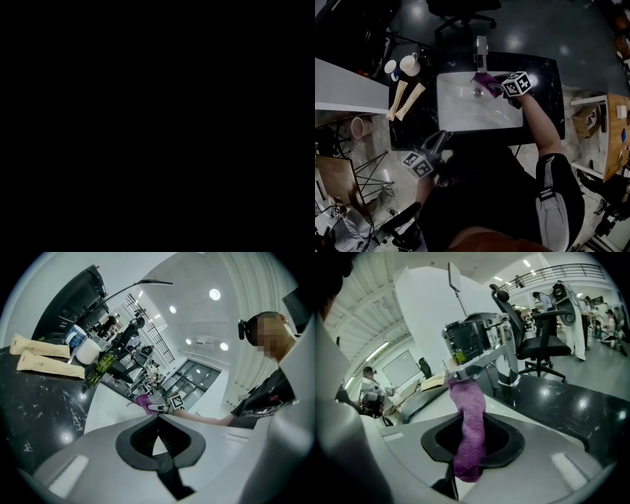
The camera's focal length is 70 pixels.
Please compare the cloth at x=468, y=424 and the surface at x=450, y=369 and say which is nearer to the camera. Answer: cloth at x=468, y=424
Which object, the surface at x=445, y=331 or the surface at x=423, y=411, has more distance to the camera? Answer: surface at x=445, y=331
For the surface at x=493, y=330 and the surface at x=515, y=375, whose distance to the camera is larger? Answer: surface at x=515, y=375
